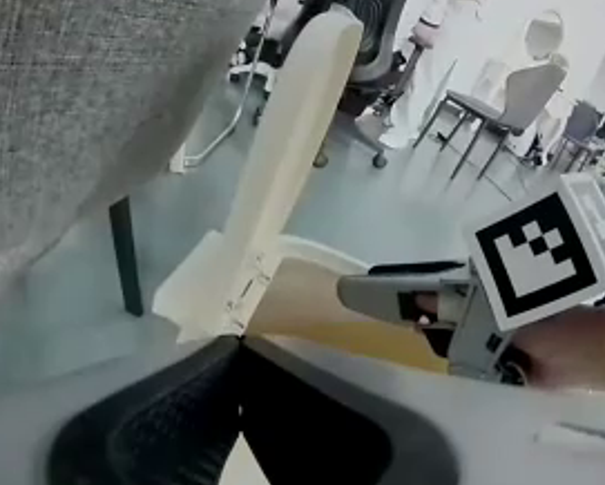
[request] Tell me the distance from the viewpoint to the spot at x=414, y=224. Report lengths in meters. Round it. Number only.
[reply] 1.4
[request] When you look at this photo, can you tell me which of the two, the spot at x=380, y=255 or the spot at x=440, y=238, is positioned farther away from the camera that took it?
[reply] spot at x=440, y=238
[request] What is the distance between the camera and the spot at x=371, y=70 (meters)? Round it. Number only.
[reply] 1.2
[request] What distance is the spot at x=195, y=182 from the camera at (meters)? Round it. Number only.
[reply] 1.1
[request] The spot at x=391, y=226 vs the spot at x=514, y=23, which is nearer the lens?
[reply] spot at x=391, y=226
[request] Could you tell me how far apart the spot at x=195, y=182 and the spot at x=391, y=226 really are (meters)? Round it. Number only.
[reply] 0.8
